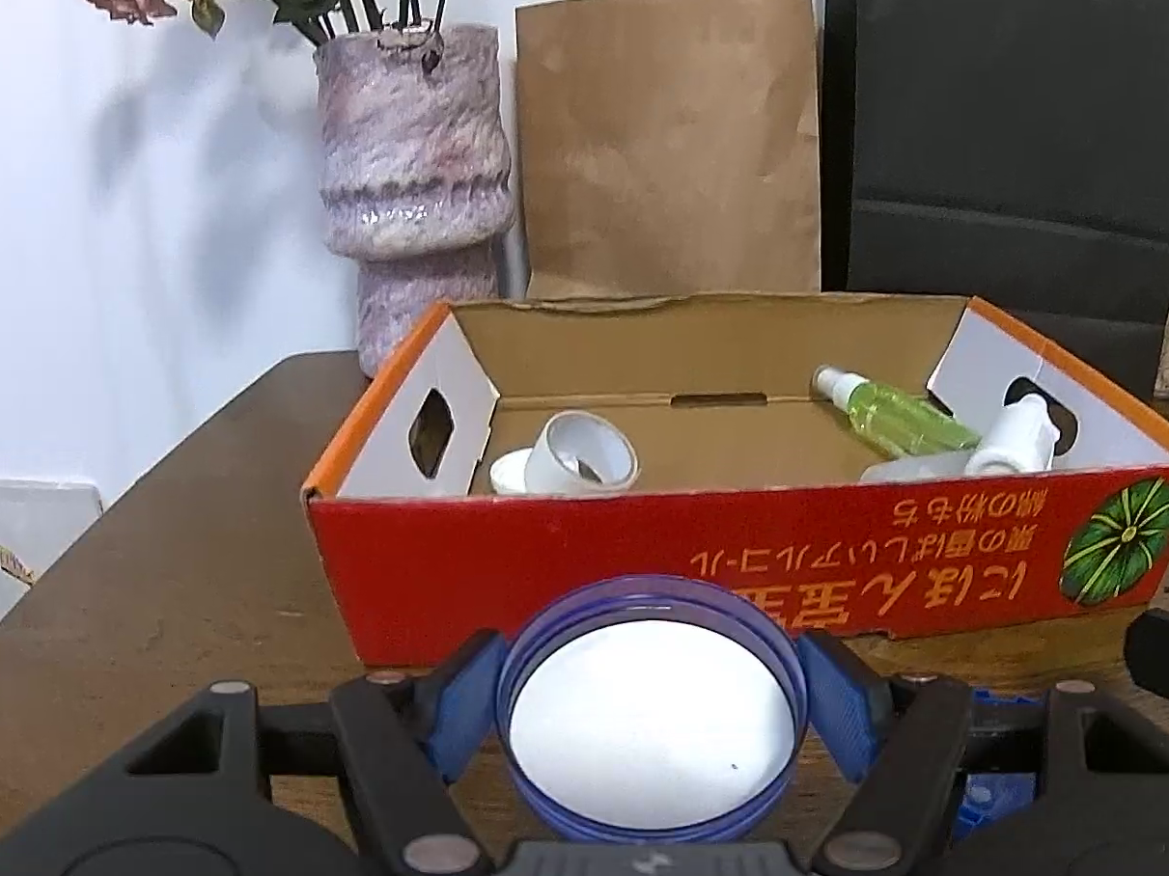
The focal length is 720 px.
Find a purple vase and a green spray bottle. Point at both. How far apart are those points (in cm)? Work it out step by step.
Purple vase: at (411, 177), depth ≈ 39.2 cm
Green spray bottle: at (893, 415), depth ≈ 37.3 cm
Offset across the image ≈ 31.1 cm
Depth offset = 39.2 − 37.3 = 1.9 cm
Straight-line distance = √(offset across the image² + depth offset²) = √(31.1² + 1.9²) = 31.2 cm
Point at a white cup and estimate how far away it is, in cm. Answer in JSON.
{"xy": [576, 456], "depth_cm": 32.5}
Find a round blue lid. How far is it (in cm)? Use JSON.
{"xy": [650, 740], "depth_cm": 12.9}
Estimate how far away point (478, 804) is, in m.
0.187
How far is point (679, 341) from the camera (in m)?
0.420
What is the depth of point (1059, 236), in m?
0.405
